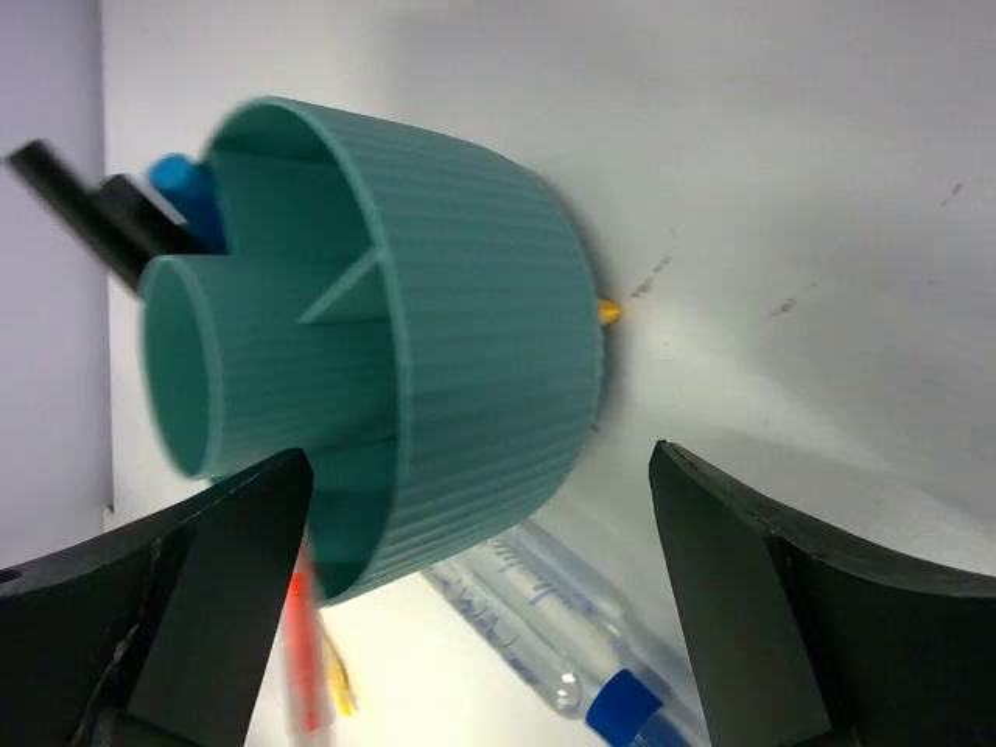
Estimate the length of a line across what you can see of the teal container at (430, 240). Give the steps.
Real size ~ 12.4 cm
Opposite edges: (393, 123), (408, 571)
Apparent size = sqrt((408 - 393)**2 + (571 - 123)**2) = 448 px
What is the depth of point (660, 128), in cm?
18.7
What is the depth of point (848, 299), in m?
0.155
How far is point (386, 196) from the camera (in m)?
0.143
